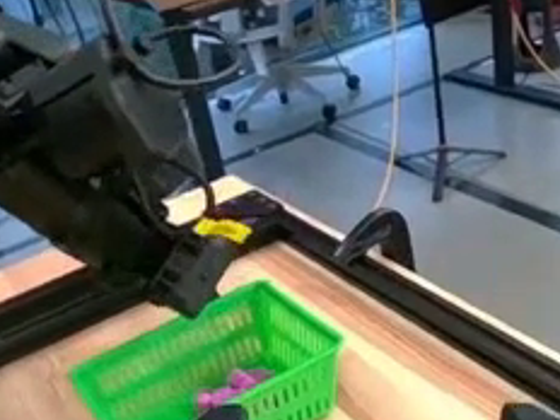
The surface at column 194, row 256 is 4 in above the table.
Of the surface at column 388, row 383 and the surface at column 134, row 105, the surface at column 134, row 105 is higher.
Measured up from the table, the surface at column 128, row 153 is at 8 in.
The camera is 13 in above the table.
